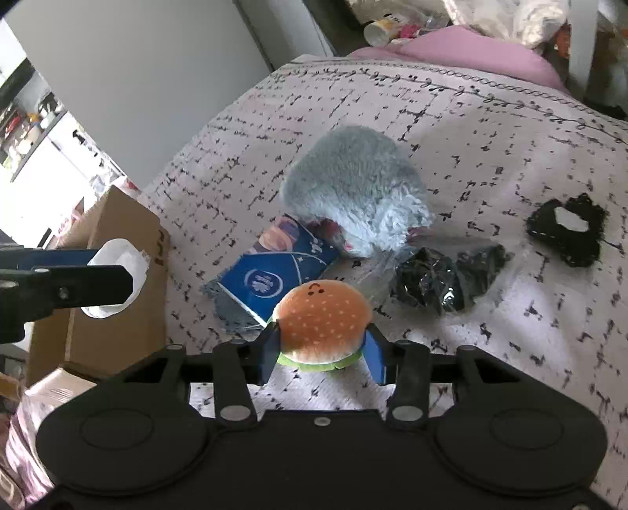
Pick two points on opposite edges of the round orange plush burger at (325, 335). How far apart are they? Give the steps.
True size ≈ 4.6 cm
Edge pixels: (317, 280), (330, 369)
Size in the image = √((330 - 317)² + (369 - 280)²) = 90 px
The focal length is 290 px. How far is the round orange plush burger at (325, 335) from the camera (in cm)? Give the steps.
Depth = focal length × true size / size in the image = 290 × 4.6 / 90 = 14.8 cm
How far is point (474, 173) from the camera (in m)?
0.21
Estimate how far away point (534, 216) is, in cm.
15.6
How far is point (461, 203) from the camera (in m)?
0.20
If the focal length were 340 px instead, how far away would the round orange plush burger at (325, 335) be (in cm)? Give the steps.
Depth = focal length × true size / size in the image = 340 × 4.6 / 90 = 17.4 cm
